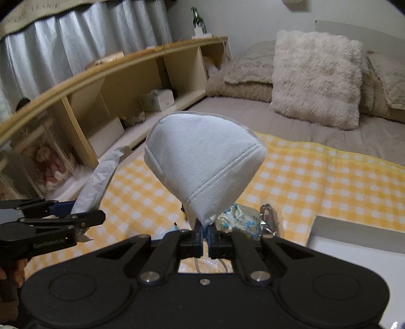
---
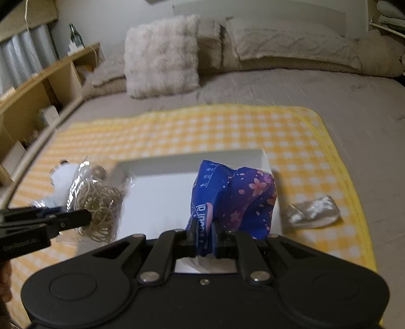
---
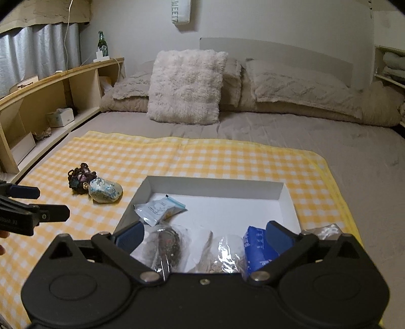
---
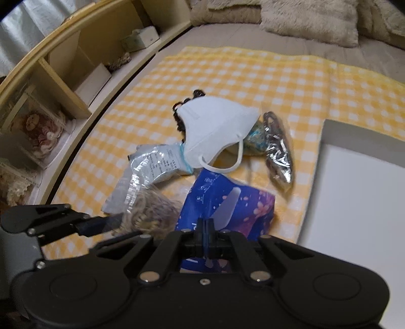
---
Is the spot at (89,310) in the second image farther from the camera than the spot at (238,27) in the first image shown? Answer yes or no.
no
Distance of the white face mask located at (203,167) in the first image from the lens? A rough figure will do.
approximately 10 cm
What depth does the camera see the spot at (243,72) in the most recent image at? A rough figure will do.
approximately 40 cm
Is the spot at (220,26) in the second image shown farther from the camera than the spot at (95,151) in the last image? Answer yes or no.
yes
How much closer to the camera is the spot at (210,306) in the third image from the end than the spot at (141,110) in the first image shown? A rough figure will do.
82 cm
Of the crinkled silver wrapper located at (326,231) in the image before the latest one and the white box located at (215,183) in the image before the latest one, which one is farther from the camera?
the white box
